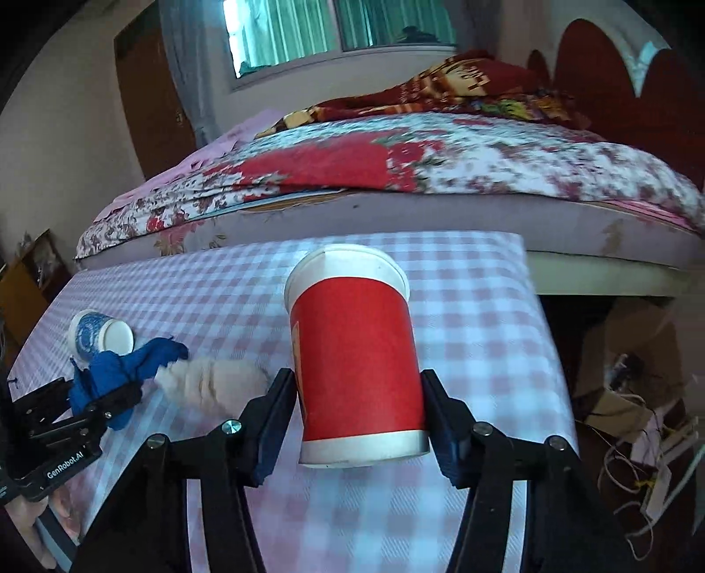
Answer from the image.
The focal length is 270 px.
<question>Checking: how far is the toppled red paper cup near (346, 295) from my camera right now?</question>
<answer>10.3 cm</answer>
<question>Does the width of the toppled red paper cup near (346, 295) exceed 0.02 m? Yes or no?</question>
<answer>Yes</answer>
